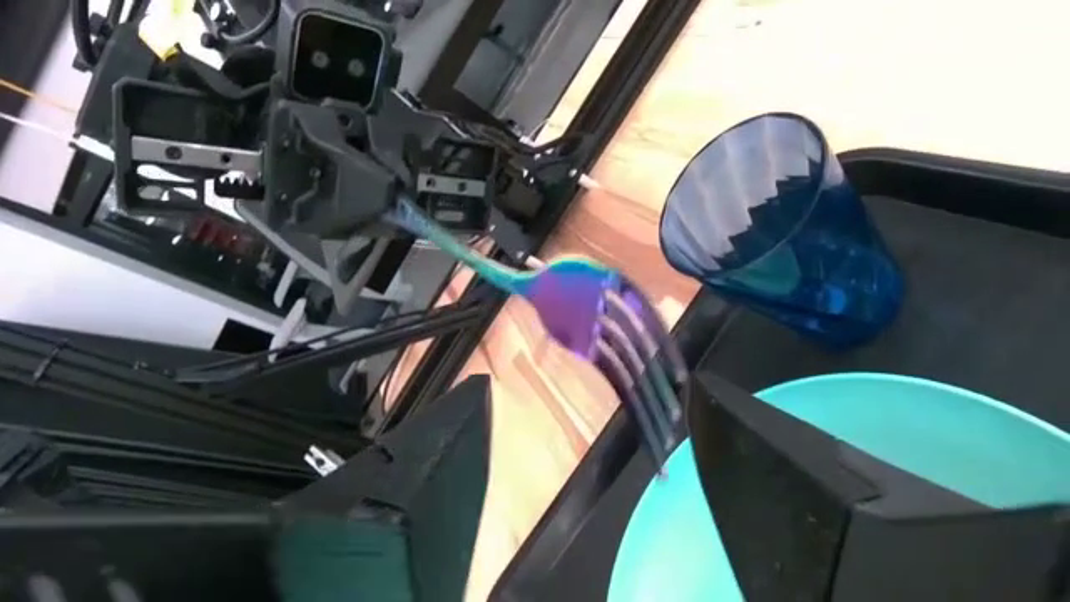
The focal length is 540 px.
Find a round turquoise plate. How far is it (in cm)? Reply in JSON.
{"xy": [938, 428], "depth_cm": 23.3}
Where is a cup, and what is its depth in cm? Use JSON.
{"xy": [808, 261], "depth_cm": 23.8}
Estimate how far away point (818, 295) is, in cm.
25.6
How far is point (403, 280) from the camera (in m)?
0.932
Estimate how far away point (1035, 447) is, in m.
0.203
